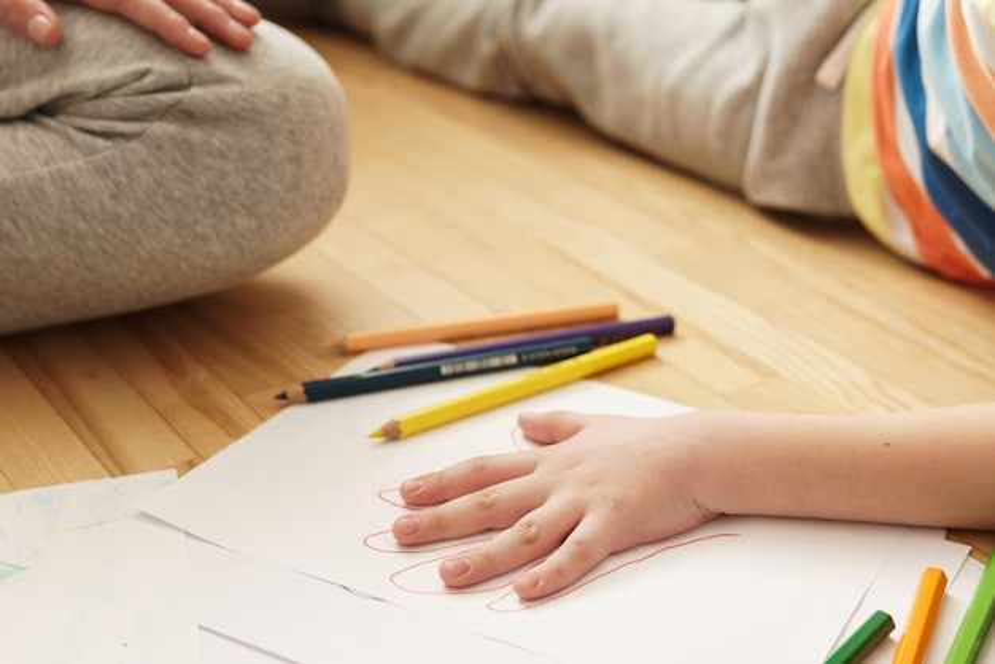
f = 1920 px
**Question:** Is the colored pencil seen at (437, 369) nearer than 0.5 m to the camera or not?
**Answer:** no

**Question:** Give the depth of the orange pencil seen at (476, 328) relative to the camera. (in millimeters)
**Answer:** 998 mm

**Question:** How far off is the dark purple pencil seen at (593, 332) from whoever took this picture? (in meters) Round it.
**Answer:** 0.99 m

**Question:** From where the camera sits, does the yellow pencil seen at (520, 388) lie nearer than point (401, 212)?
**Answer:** yes

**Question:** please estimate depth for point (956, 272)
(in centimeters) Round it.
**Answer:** 107 cm

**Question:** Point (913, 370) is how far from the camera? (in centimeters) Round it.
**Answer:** 98 cm

